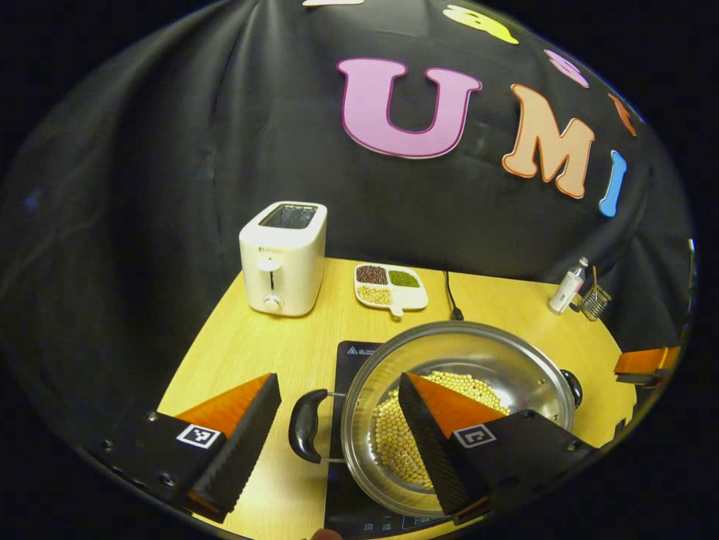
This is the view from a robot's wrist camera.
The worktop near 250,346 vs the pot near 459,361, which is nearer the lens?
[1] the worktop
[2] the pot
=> 2
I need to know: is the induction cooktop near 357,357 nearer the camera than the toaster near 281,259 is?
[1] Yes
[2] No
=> 1
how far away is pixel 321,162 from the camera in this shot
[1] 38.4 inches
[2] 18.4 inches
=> 2
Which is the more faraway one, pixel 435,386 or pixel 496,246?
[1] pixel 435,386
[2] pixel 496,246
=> 2
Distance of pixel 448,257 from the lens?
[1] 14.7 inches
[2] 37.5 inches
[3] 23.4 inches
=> 3
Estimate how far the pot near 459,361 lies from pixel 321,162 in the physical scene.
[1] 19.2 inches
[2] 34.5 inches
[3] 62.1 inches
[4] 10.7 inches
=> 1
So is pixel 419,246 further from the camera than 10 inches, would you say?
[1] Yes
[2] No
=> 1
